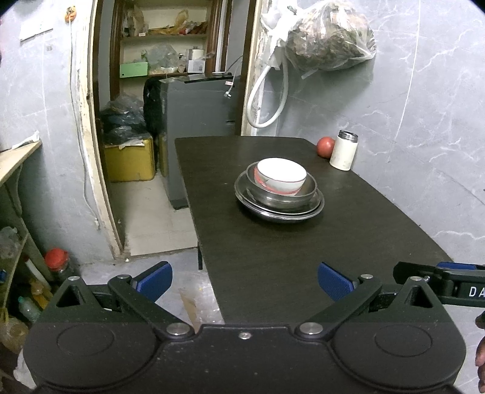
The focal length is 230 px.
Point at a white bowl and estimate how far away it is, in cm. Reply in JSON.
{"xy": [278, 175], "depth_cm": 36.5}
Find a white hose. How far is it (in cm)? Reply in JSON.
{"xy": [268, 122], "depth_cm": 90.2}
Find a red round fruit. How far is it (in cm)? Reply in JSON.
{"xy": [326, 144], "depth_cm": 64.1}
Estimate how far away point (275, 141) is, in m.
0.741
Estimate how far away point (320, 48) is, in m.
0.471
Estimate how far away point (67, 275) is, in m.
0.840
